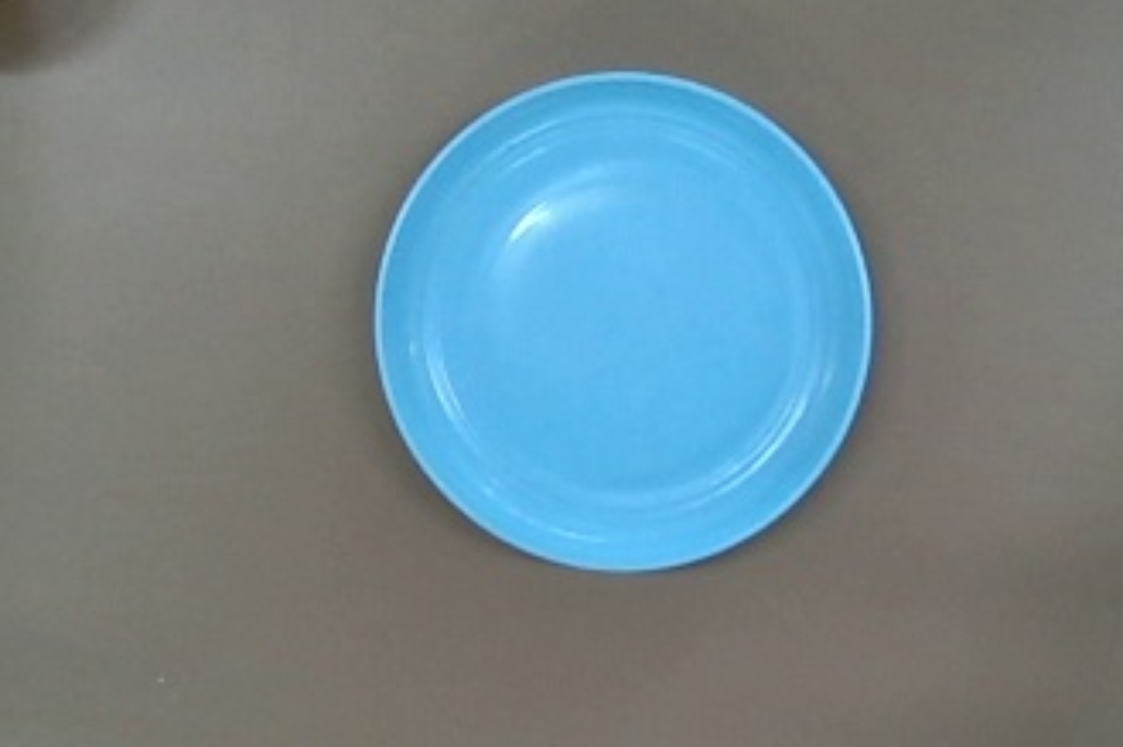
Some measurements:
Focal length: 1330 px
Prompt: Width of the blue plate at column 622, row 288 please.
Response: 20 cm

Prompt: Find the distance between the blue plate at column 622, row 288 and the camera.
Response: 54 cm

